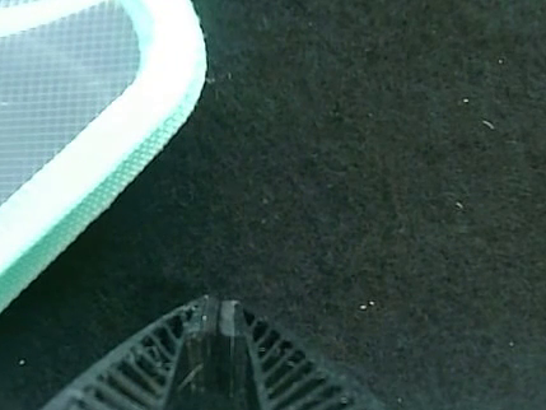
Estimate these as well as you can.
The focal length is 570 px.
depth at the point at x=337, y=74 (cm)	17.9
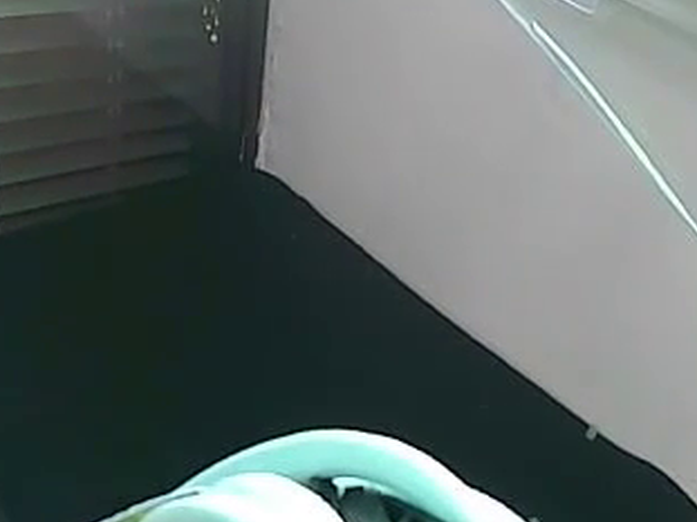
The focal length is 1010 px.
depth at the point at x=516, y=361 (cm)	61.1
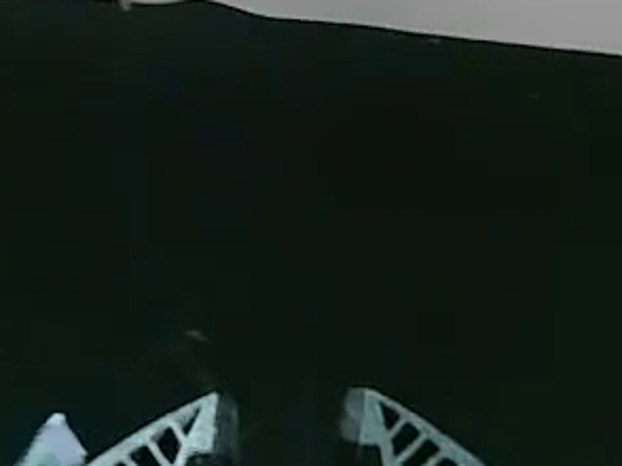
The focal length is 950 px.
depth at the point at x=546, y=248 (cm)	40.9
